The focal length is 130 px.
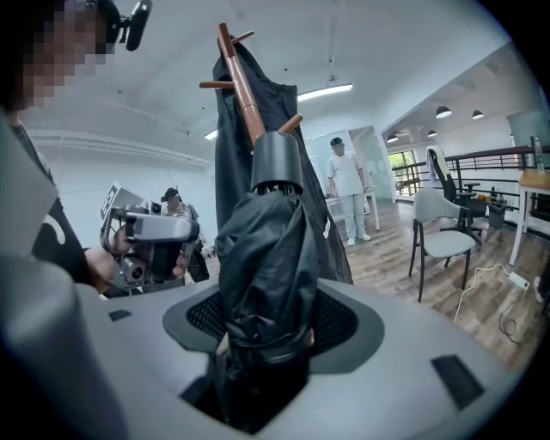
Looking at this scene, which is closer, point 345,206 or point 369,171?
point 345,206

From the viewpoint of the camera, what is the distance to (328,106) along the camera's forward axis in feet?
9.63

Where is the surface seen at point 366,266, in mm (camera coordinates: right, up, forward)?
(1095, -599, 1308)

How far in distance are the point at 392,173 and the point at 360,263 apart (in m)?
3.37

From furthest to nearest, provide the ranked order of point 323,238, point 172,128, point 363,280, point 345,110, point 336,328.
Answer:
point 345,110, point 172,128, point 363,280, point 323,238, point 336,328

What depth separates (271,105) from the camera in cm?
26.4

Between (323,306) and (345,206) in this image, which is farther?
(345,206)

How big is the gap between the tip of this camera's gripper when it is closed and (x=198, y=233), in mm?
91

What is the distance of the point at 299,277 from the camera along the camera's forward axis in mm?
78

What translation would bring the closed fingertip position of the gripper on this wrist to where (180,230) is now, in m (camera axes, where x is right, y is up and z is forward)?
(-0.094, 0.038, 0.015)

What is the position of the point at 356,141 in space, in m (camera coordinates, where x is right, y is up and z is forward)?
(2.376, 2.205, 3.119)

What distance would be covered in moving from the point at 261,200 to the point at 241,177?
0.776 ft

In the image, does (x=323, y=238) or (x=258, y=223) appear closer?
(x=258, y=223)

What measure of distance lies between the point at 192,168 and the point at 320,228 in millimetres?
4423

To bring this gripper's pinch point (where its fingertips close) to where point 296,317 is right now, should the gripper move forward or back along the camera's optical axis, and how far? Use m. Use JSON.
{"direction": "back", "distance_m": 0.029}

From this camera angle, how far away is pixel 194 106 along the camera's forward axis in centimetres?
219.6

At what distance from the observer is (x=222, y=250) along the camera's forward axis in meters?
0.08

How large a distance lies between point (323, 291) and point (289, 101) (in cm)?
40.4

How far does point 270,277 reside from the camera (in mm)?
75

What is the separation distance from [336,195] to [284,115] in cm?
194.1

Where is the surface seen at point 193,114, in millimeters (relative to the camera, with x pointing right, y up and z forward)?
(-2007, 2531, 2409)

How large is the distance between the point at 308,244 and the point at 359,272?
1.63 m

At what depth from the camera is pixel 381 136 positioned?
2775mm

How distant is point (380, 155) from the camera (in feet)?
9.87

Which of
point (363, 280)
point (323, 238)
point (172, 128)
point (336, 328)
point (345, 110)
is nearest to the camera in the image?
point (336, 328)

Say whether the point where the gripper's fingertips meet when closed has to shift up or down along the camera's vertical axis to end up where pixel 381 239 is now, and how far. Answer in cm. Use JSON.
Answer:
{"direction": "down", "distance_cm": 30.7}

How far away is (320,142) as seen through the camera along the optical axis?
324.3cm
